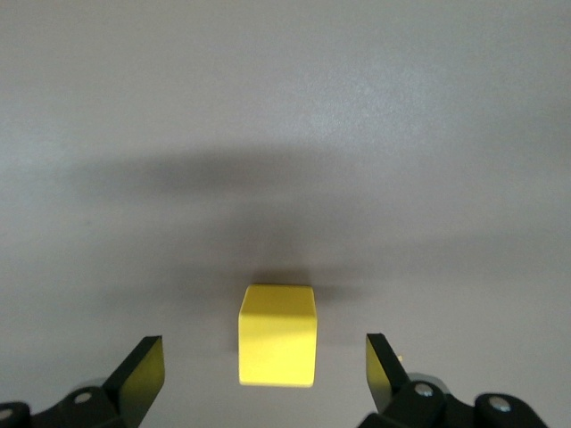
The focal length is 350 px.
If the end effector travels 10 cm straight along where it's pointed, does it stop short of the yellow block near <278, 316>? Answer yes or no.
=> No
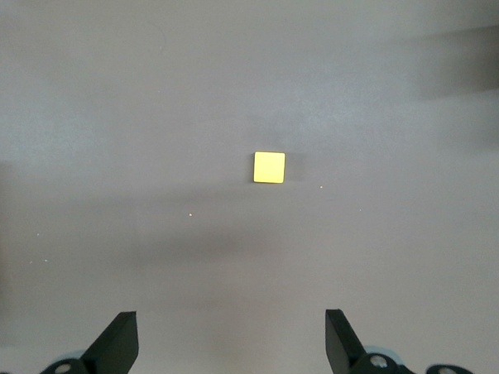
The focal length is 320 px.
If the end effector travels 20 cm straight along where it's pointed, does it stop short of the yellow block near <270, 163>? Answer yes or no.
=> Yes
